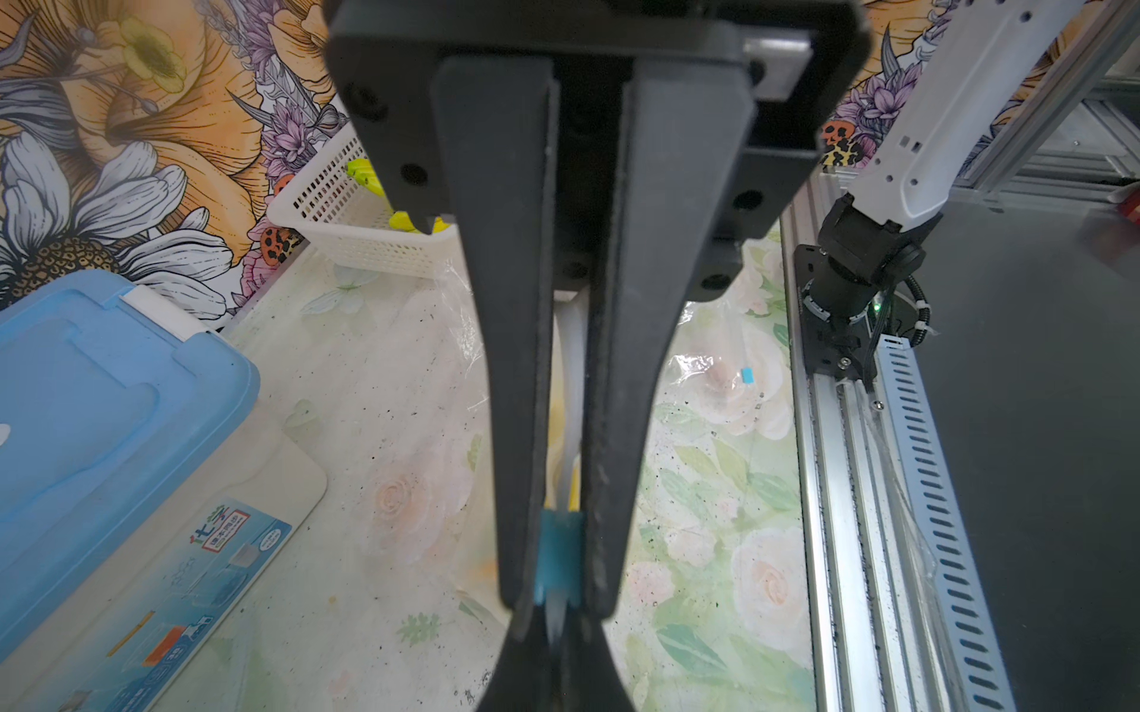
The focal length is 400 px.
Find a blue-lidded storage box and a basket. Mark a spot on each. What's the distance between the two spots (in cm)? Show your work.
Blue-lidded storage box: at (128, 391), depth ≈ 26.8 cm
Basket: at (326, 206), depth ≈ 58.3 cm
Gap across the image ≈ 22.4 cm
Depth gap = 58.3 − 26.8 = 31.5 cm
Straight-line distance = √(gap across the image² + depth gap²) = √(22.4² + 31.5²) = 38.7 cm
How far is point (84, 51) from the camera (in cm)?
39.3
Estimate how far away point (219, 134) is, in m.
0.522
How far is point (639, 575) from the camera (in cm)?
34.7
